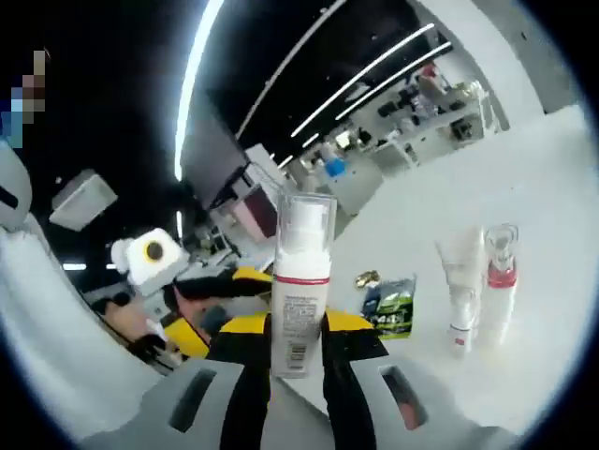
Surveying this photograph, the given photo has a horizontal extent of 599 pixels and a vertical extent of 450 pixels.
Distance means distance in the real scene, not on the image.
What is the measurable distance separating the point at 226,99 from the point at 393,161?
2.776 metres

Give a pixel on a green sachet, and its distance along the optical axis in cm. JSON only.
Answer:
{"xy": [387, 307], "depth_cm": 34.3}

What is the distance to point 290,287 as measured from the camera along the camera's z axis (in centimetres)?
9.3

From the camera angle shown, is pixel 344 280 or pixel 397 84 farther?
pixel 397 84

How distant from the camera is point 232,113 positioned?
125.06 inches

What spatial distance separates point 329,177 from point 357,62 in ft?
9.646

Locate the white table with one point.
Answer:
[543, 187]

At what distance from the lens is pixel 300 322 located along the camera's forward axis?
0.312 feet

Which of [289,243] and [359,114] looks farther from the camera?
[359,114]

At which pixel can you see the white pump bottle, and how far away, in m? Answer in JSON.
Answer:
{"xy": [300, 281], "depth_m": 0.092}

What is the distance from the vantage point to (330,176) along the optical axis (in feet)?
10.740

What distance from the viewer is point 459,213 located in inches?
16.19

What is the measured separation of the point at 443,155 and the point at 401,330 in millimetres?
2387

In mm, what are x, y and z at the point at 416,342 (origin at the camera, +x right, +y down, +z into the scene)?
(191, 185, 231)

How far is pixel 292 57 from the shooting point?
2.244 metres

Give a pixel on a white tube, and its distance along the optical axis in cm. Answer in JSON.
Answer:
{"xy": [459, 287], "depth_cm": 15.6}

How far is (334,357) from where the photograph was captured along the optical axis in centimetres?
6.5

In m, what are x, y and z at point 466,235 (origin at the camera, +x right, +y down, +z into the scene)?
(0.158, 0.009, 0.134)

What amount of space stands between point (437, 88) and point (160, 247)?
4654mm

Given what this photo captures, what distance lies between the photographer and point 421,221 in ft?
1.712
